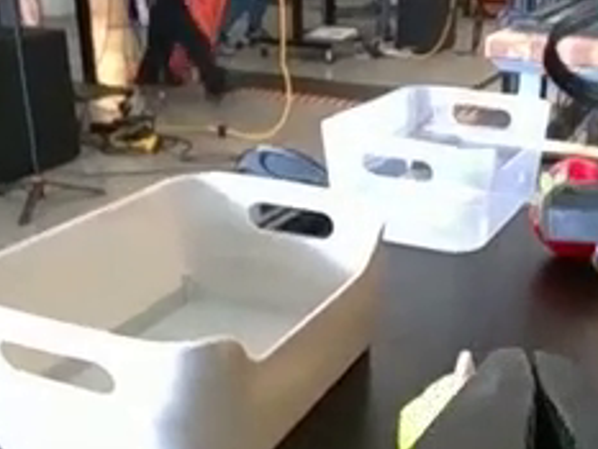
distance camera the surface at (129,260)
(in feet)
=> 1.6 feet
Looking at this photo, what's the depth of the surface at (437,339)? (in feet)
=> 1.6 feet
Quick one: the surface at (409,11) or the surface at (268,150), which is farther out from the camera?
=> the surface at (409,11)
What depth does the camera see the surface at (201,155) at? (in feet)
=> 12.2 feet
Could you work out the distance between the surface at (268,150) and the surface at (201,155)? (in feet)
=> 9.9 feet
I want to know how far the surface at (14,165) is from the camera. (in feet)
=> 11.4 feet
Need depth of the surface at (96,91) from the camera. (in feet)
=> 13.3 feet
